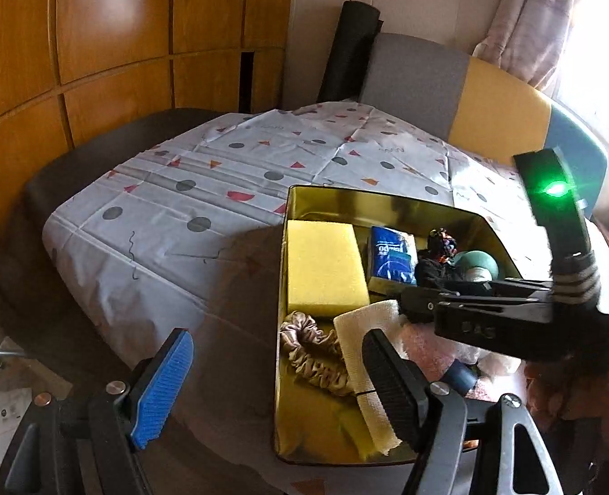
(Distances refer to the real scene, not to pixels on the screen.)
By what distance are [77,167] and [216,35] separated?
731 millimetres

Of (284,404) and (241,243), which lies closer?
(284,404)

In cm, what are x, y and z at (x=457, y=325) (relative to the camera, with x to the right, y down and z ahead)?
(8.2, 4.0, 12.6)

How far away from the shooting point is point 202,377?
187 mm

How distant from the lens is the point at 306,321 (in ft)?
0.701

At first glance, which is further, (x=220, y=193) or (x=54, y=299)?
(x=54, y=299)

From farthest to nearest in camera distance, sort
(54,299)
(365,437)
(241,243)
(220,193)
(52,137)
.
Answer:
(54,299) > (52,137) > (220,193) > (241,243) > (365,437)

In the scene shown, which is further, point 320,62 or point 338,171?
point 320,62

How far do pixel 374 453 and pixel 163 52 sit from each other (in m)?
1.011

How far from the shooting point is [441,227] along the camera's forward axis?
31.5cm

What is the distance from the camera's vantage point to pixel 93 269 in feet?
0.793

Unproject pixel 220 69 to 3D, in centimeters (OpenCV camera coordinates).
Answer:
(-30.9, -69.7, 88.0)

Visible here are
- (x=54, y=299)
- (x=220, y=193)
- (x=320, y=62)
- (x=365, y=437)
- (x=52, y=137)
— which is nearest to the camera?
(x=365, y=437)

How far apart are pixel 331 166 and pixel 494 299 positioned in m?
0.380

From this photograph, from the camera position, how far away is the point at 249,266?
10.86 inches

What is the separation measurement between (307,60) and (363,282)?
4.574 ft

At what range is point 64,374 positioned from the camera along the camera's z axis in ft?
1.289

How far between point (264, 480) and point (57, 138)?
2.603 feet

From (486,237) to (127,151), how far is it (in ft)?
2.135

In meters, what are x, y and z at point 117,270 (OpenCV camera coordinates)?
(-0.197, 0.023, 0.243)

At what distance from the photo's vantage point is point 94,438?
0.136ft

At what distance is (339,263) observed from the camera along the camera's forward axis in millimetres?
251

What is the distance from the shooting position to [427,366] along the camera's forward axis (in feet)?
0.597
